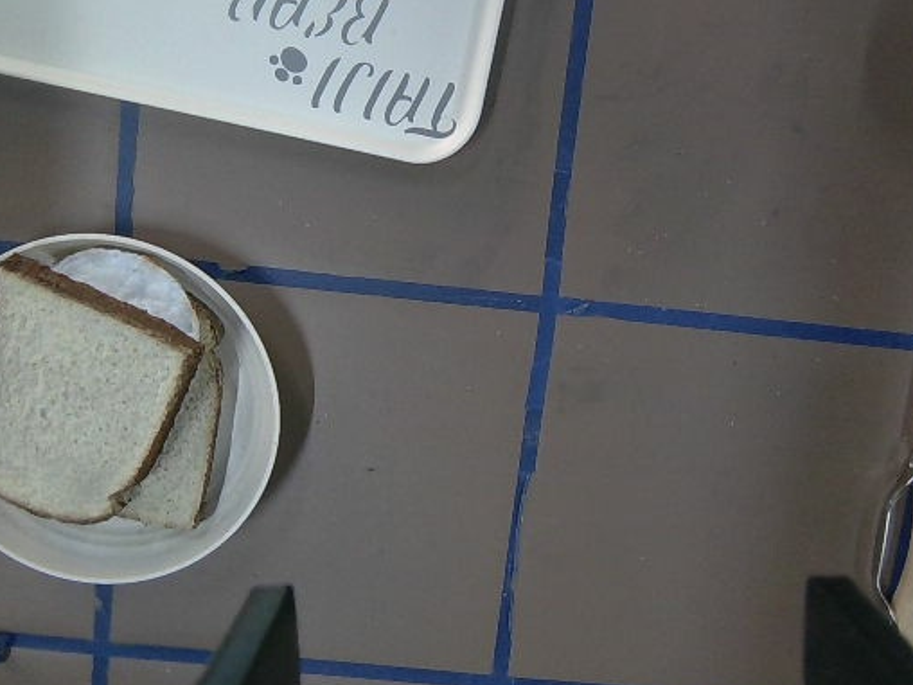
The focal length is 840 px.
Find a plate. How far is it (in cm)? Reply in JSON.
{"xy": [114, 551], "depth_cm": 48.9}
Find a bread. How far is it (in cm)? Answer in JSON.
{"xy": [81, 378], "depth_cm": 44.1}
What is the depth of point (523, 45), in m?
0.462
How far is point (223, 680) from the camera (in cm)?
11.4
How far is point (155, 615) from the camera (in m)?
0.509
